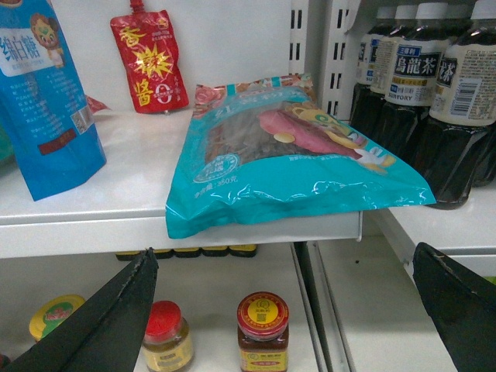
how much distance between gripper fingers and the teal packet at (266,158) 17.1 cm
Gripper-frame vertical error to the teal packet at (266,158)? 3.7 cm down
